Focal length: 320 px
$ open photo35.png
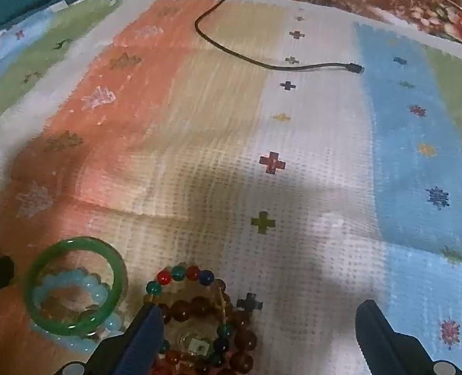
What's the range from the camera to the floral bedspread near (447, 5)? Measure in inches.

19.4 in

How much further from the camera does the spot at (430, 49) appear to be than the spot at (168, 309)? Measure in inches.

8.7 in

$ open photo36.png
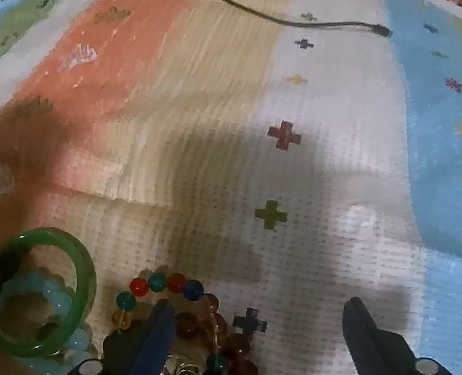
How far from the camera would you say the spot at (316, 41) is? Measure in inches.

9.8 in

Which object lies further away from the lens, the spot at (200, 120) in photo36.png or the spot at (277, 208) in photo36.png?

the spot at (200, 120) in photo36.png

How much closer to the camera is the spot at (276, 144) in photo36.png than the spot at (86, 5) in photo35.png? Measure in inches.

11.1 in

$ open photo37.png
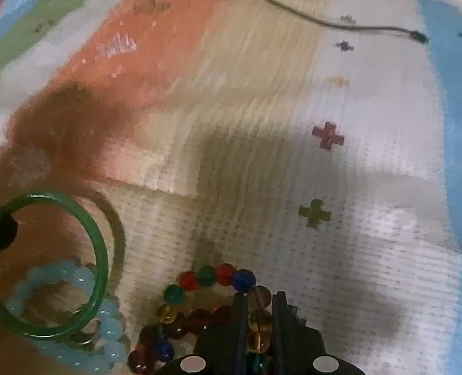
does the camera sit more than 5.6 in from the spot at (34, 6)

yes

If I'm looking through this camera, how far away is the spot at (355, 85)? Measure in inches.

8.4 in

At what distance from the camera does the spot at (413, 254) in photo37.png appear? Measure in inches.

5.4 in

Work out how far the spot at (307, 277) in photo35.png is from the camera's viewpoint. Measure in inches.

7.4 in

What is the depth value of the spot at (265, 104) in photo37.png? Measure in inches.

7.9 in

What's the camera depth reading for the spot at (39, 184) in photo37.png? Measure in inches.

7.2 in

